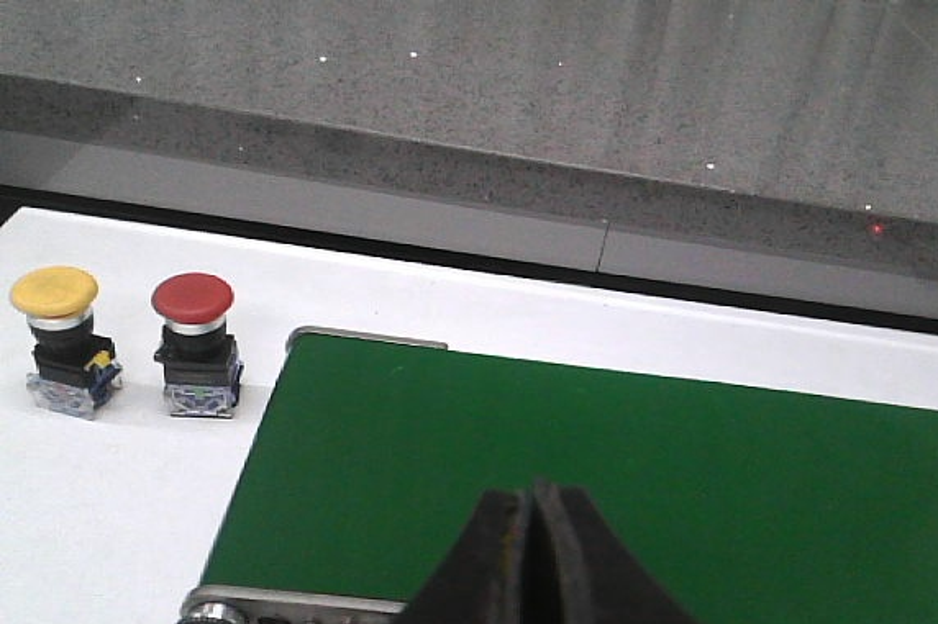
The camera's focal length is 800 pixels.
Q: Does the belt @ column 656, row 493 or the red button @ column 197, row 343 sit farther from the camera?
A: the red button
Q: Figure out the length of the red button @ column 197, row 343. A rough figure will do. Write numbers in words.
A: eight centimetres
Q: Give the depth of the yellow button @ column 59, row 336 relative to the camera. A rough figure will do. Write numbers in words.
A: forty centimetres
